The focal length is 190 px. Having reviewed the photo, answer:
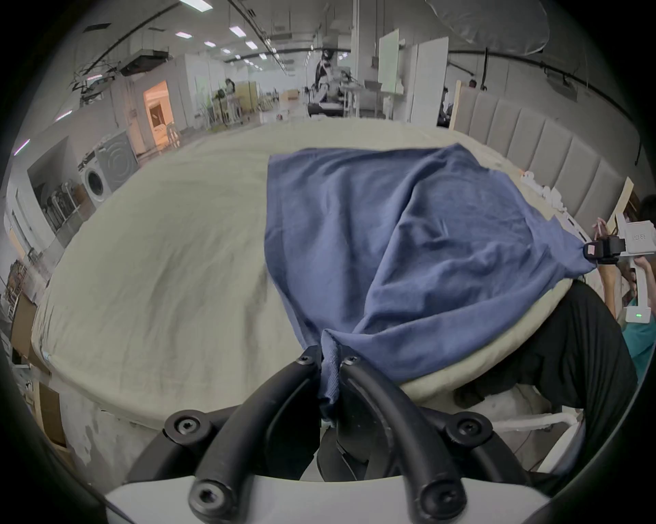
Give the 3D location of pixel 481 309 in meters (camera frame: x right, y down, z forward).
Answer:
(0.141, 0.043, 0.140)

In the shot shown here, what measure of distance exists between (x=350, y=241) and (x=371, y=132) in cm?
59.3

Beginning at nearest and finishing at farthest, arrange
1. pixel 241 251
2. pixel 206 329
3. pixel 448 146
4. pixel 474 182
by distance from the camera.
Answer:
1. pixel 206 329
2. pixel 241 251
3. pixel 474 182
4. pixel 448 146

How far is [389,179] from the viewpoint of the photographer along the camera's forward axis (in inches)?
12.19

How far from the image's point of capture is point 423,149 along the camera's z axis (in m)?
0.413

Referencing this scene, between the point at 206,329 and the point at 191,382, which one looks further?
the point at 206,329

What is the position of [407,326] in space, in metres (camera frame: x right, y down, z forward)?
(0.058, 0.047, 0.131)

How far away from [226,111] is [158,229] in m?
6.301

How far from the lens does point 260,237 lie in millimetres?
217

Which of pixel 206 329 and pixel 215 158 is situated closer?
pixel 206 329

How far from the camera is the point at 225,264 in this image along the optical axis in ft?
0.639

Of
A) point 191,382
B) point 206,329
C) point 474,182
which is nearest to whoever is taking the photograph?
point 191,382

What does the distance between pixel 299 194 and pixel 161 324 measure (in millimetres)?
241

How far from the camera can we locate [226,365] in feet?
0.430

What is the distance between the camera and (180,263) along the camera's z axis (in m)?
0.194

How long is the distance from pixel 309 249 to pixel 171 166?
671 millimetres

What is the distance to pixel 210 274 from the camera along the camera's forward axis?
0.187m

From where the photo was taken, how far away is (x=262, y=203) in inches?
10.29

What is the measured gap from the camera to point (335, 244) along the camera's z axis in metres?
0.200

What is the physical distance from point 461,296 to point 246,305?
20.1 cm

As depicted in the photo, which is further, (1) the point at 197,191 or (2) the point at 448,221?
(1) the point at 197,191

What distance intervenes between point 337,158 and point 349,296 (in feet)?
0.965

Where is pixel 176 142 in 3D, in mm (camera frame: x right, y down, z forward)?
(-4164, -3293, 3550)
